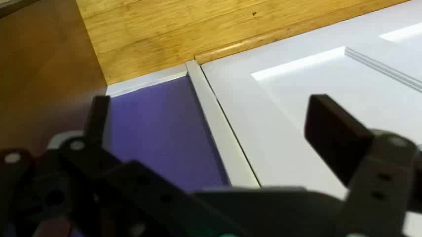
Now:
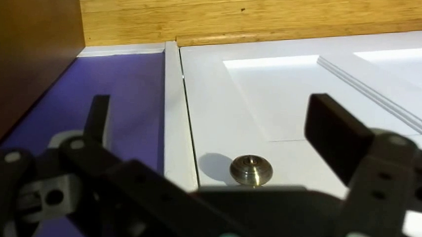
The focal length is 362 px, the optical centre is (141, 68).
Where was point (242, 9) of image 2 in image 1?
[253, 13]
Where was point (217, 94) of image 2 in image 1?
[261, 119]
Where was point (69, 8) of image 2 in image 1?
[86, 57]
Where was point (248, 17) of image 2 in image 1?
[261, 20]
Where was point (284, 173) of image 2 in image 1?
hidden
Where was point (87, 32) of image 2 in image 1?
[106, 71]
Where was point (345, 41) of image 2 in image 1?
[364, 21]
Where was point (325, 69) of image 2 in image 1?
[356, 60]
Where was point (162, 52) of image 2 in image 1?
[186, 76]
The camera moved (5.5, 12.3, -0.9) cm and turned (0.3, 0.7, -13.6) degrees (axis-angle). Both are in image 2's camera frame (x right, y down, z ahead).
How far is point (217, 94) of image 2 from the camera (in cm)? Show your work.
In image 1: (261, 119)
Lens distortion: small
Corrected for the turn = (261, 119) rotated by (-0.3, -0.7, 13.6) degrees = (241, 147)
Disparity in y = 147 - 94 = 53 px
Pixels from centre = 147 - 68 = 79 px
Depth = (focal length * move down - pixels from centre * move ahead) / disparity = (362 * 12.3 - 79 * (-0.9)) / 53 = (4452.6 - (-71.1)) / 53 = 4523.7 / 53 = 85.4 cm
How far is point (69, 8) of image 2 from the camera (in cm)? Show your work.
In image 1: (86, 57)
Lens distortion: small
Corrected for the turn = (86, 57) rotated by (-0.3, -0.7, 13.6) degrees = (85, 46)
Disparity in y = 46 - 8 = 38 px
Pixels from centre = 46 - 68 = -22 px
Depth = (focal length * move down - pixels from centre * move ahead) / disparity = (362 * 12.3 - (-22) * (-0.9)) / 38 = (4452.6 - 19.8) / 38 = 4432.8 / 38 = 116.7 cm
